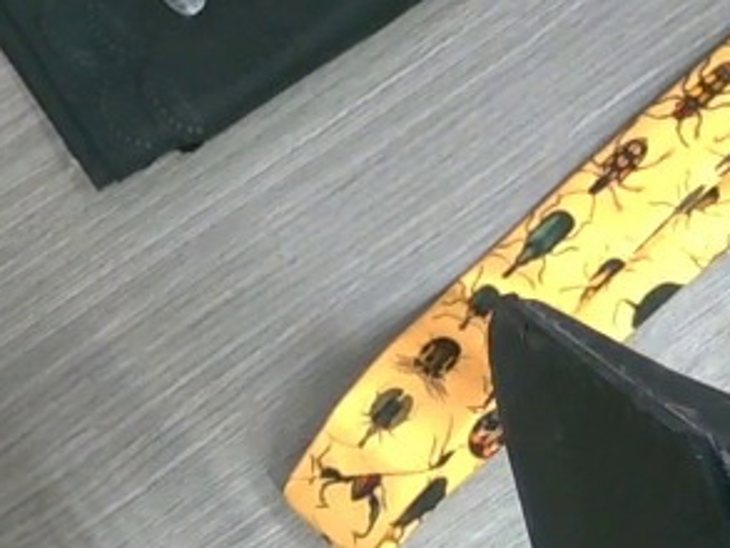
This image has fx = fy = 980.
What is the depth value of pixel <317, 148>?
Answer: Close to 13.7 inches.
Find the depth of pixel <140, 519>.
Answer: It's about 13.0 inches away.
How far into the scene is pixel <586, 277>, counting from the camera?
Answer: It's roughly 13.6 inches from the lens.
Compute the depth of pixel <143, 200> in camera coordinates.
Answer: Close to 13.4 inches.
depth from camera for pixel <232, 541>
Answer: It's roughly 13.1 inches from the lens.
